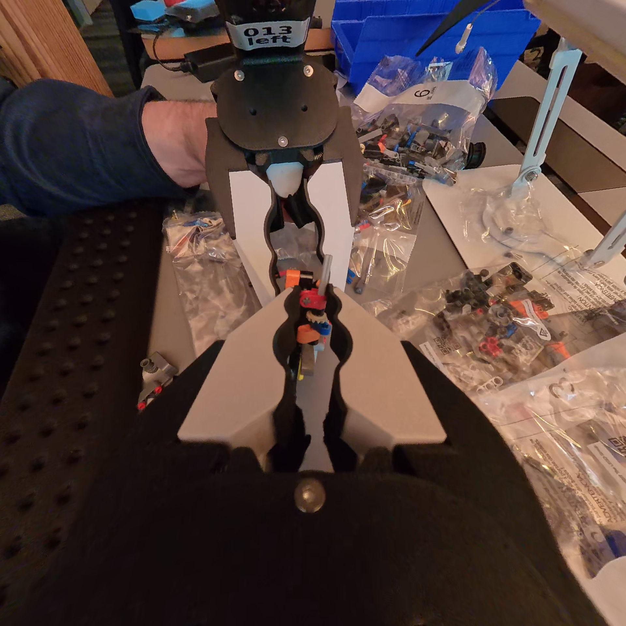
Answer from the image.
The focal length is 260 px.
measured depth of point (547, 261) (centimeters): 25.5
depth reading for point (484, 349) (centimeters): 22.6
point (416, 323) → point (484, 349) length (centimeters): 5.9
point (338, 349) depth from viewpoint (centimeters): 10.7
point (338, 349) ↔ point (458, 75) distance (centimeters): 45.2
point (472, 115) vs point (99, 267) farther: point (472, 115)
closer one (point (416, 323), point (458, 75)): point (416, 323)
